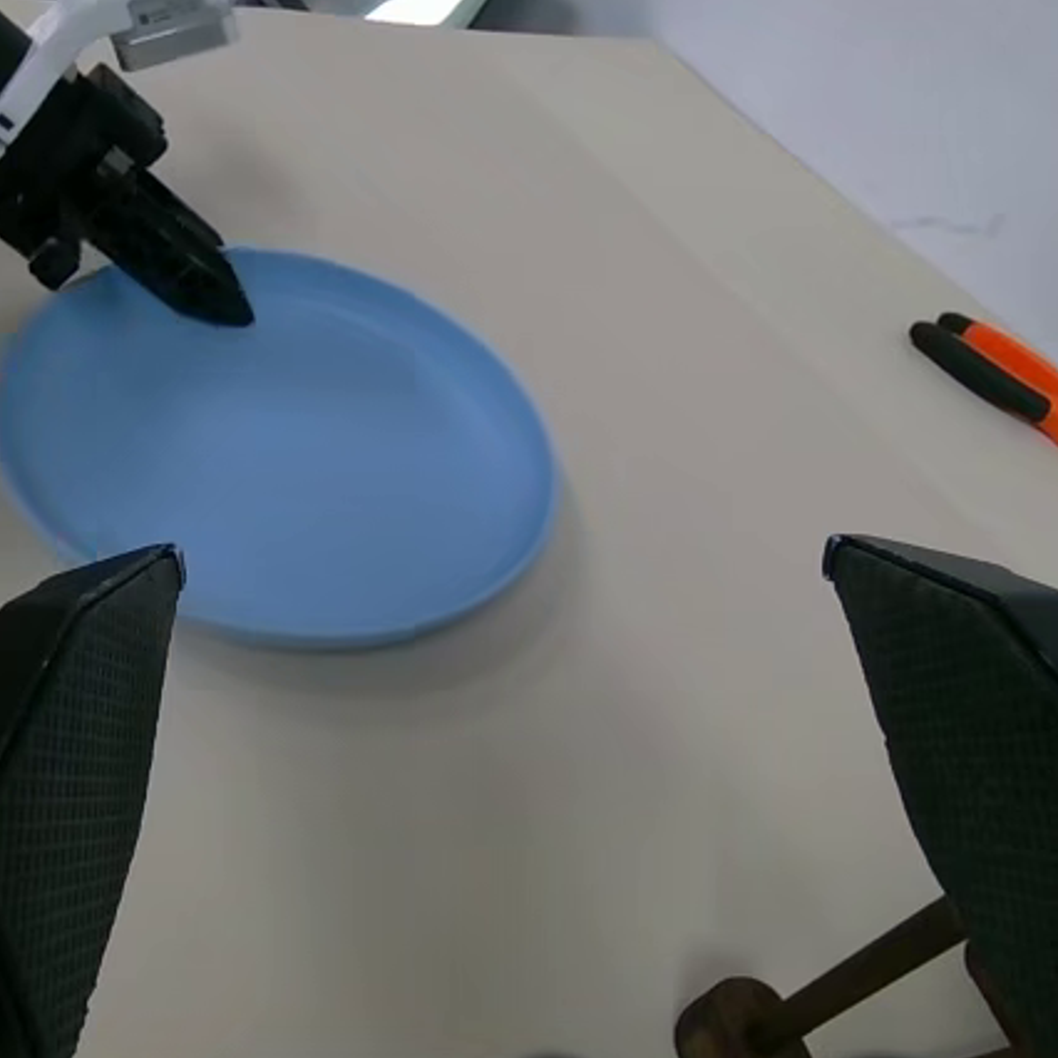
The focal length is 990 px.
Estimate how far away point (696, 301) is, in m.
0.49
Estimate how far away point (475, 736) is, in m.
0.28
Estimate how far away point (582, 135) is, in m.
0.60
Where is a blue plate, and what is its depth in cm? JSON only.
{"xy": [341, 455], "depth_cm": 34.1}
